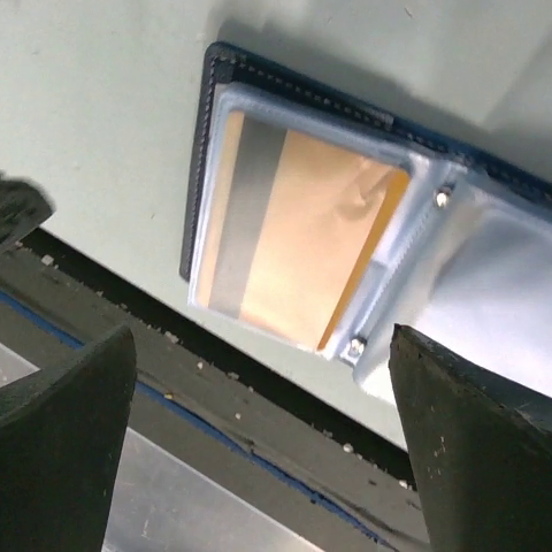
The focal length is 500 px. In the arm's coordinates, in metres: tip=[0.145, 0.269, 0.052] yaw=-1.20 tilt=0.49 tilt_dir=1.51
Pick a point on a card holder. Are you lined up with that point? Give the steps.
Card holder: at (332, 189)
Spot straight below the gripper: (301, 277)
Offset right in the picture ≈ 0.009 m
Offset up in the picture ≈ 0.036 m
Picture right, in the arm's axes = (cos(yaw), sin(yaw)) = (cos(-1.20), sin(-1.20)) = (0.362, -0.932)
Picture up, in the arm's axes = (-sin(yaw), cos(yaw)) = (0.932, 0.362)
Move = offset right * picture right + offset up * picture up = 0.009 * (0.362, -0.932) + 0.036 * (0.932, 0.362) = (0.037, 0.005) m
Goal = tip + move = (0.145, 0.269) + (0.037, 0.005) = (0.182, 0.274) m
Length of the move = sqrt(0.037^2 + 0.005^2) = 0.037 m
Lined up (within 0.02 m)? 0.037 >= 0.02, so no
